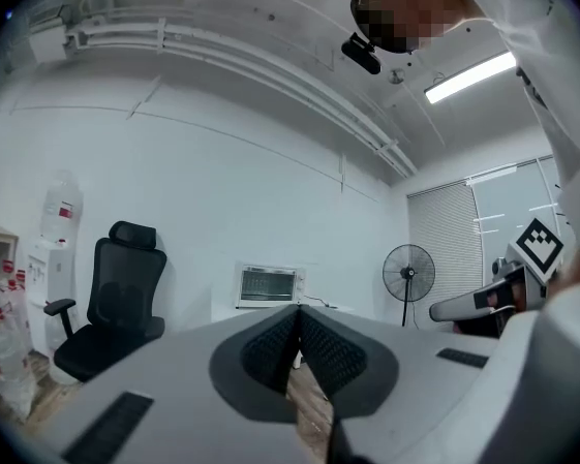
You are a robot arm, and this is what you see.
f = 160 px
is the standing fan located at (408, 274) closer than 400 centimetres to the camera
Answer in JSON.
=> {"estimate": true}
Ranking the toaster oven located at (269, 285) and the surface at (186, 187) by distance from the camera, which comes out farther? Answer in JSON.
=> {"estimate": "surface at (186, 187)"}
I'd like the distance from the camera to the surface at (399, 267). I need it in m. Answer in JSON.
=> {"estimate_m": 1.886}
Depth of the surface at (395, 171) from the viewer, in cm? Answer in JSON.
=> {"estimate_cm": 260.1}
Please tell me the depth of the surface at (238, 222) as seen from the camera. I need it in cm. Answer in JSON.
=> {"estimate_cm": 127.2}
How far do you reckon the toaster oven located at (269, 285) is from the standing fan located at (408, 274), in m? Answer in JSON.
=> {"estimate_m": 1.923}
